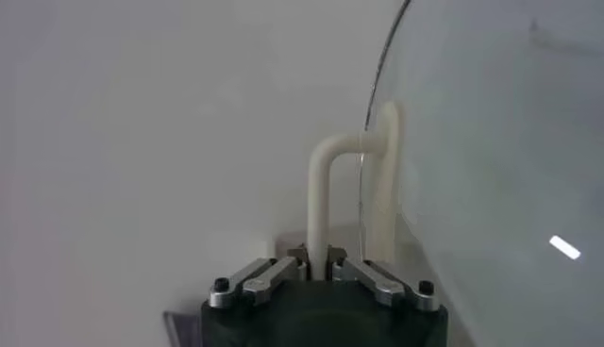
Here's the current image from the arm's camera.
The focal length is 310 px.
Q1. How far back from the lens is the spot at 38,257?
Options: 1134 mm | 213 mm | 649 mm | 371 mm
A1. 649 mm

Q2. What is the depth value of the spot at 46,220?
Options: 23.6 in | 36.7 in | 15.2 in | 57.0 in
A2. 23.6 in

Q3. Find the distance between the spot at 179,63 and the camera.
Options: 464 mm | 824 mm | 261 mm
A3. 464 mm

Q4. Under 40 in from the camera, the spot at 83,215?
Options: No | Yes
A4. Yes

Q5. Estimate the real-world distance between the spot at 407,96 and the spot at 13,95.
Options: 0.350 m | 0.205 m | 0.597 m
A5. 0.597 m

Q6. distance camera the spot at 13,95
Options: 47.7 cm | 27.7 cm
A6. 47.7 cm

